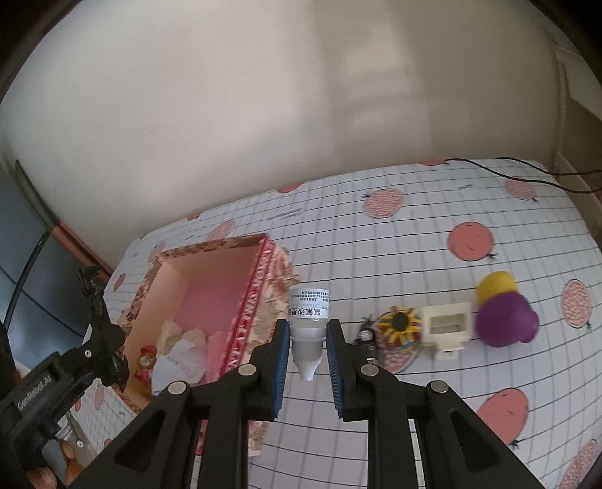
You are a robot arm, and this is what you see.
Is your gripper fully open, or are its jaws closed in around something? The jaws are closed in around a small white bottle.
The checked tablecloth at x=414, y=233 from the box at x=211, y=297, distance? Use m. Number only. 0.307
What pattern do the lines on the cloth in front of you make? A grid of squares
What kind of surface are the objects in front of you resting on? They are resting on a flat surface covered with a light patterned cloth.
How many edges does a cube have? A cube has twelve edges.
